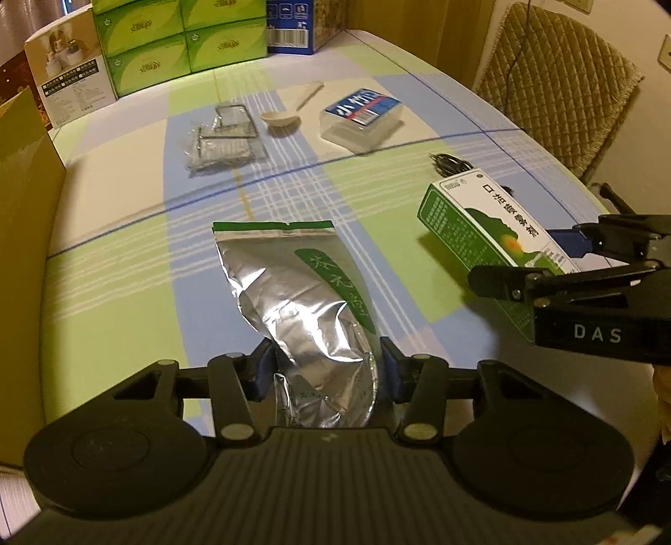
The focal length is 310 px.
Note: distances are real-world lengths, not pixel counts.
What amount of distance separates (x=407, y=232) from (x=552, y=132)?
701mm

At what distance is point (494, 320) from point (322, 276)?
128 mm

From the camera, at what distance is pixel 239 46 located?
0.40m

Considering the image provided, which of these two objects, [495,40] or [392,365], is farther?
[495,40]

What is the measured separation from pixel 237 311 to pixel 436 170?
0.22m

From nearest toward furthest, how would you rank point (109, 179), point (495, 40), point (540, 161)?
point (109, 179) < point (540, 161) < point (495, 40)

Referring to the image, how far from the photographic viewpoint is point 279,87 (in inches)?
14.30

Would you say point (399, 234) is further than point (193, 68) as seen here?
No

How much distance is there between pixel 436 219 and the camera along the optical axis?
0.609ft

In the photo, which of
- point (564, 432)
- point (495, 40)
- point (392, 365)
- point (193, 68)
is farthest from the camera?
point (495, 40)

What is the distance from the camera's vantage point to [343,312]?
0.418ft

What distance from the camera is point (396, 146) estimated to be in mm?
294

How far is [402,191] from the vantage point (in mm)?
255

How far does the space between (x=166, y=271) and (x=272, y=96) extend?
26.4 cm

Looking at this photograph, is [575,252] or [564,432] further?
[575,252]

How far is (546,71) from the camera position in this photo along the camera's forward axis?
1.731 feet

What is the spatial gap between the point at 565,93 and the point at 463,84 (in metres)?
0.38

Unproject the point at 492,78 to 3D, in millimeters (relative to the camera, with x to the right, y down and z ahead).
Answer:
(466, -534, 682)

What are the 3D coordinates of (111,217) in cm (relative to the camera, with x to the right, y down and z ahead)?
(-19.6, -4.4, 22.9)

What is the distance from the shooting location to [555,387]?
0.520ft

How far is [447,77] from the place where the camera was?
421 millimetres

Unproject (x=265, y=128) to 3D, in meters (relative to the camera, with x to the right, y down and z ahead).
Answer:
(-0.067, -0.144, 0.301)

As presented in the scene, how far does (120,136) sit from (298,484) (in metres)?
0.41
